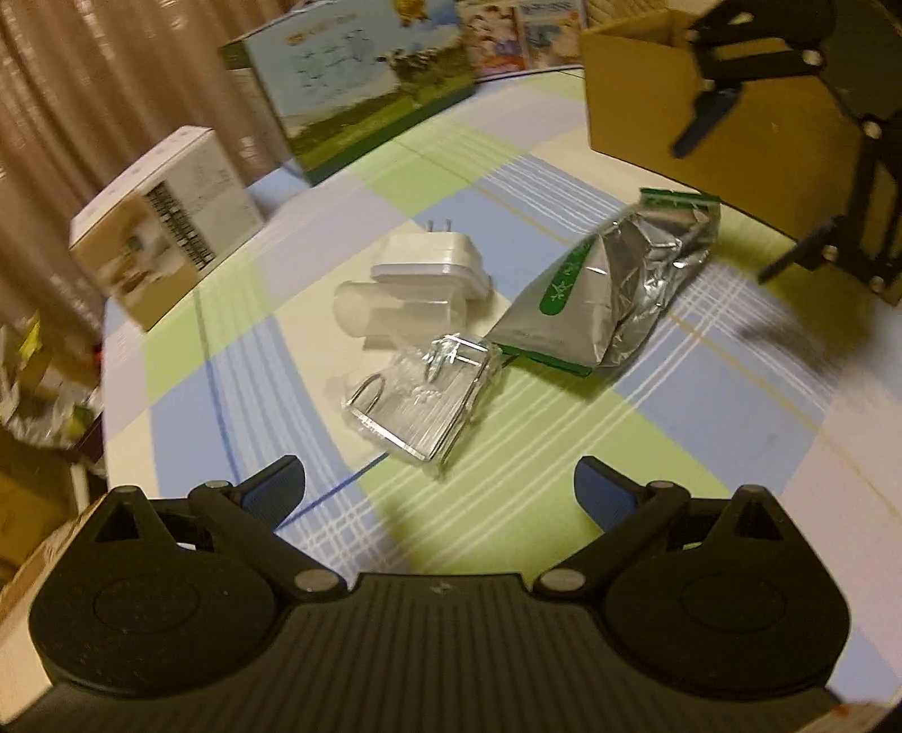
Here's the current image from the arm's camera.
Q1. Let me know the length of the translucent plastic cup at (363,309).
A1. 8.2 cm

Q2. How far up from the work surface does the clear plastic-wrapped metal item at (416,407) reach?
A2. 3.0 cm

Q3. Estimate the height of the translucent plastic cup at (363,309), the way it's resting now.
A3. 4.5 cm

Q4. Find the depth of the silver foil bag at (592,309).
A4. 21.6 cm

